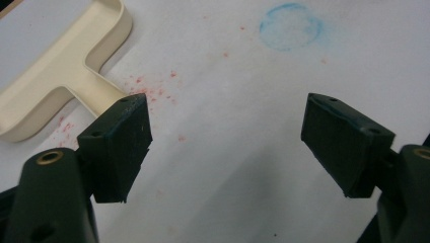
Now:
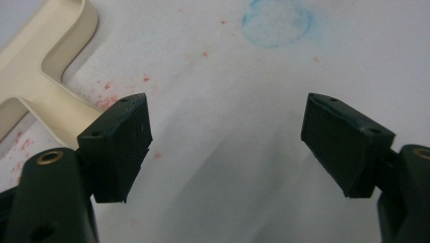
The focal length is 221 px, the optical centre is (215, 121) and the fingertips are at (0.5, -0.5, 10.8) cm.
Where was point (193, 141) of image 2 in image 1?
[213, 127]
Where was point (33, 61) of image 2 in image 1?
[78, 57]
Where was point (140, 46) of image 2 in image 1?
[168, 47]
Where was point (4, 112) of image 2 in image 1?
[52, 99]
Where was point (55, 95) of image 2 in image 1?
[96, 85]
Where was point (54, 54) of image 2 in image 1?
[95, 52]
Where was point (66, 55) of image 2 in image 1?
[105, 52]
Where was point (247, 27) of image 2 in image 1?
[264, 33]
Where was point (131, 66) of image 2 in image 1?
[160, 63]
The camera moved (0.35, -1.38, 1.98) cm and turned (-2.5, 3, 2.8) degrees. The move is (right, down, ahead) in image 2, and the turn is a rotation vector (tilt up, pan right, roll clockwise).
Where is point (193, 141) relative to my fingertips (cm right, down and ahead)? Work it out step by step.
Same point in image 1: (213, 127)
Lens distortion: small
With the camera's turn undone = (213, 127) rotated by (2.5, -3, -2.8) degrees = (201, 118)
Shift in y = 118 - 141 = -23 px
Pixels from centre = 118 - 121 = -3 px
Depth = (focal length * move down - pixels from centre * move ahead) / shift = (221 * (-1.38) - (-3) * 1.98) / (-23) = (-304.98 - (-5.94)) / (-23) = -299.04 / (-23) = 13.0 cm
Right of the camera = (x - centre x) * depth / focal length = (193 - 215) * 13.0 / 221 = -1.3 cm
Down from the camera = (y - centre y) * depth / focal length = (141 - 121) * 13.0 / 221 = 1.2 cm
From the fingertips = (right, down, depth) - fingertips = (-1.3, 1.2, 13.0) - (0.5, -0.5, 10.8) = (-1.8, 1.7, 2.2) cm
Would the fingertips close on that exact spot? no
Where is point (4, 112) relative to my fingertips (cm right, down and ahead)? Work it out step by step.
Same point in image 1: (52, 99)
Lens distortion: small
With the camera's turn undone = (52, 99) rotated by (2.5, -3, -2.8) degrees = (31, 97)
Shift in x = 31 - 4 = 27 px
Pixels from centre = 31 - 215 = -184 px
Depth = (focal length * move right - pixels from centre * move ahead) / shift = (221 * 0.35 - (-184) * 1.98) / 27 = (77.35 - (-364.32)) / 27 = 441.67 / 27 = 16.4 cm
Right of the camera = (x - centre x) * depth / focal length = (4 - 215) * 16.4 / 221 = -15.7 cm
Down from the camera = (y - centre y) * depth / focal length = (112 - 121) * 16.4 / 221 = -0.7 cm
From the fingertips = (right, down, depth) - fingertips = (-15.7, -0.7, 16.4) - (0.5, -0.5, 10.8) = (-16.2, -0.2, 5.6) cm
Would the fingertips close on that exact spot? no
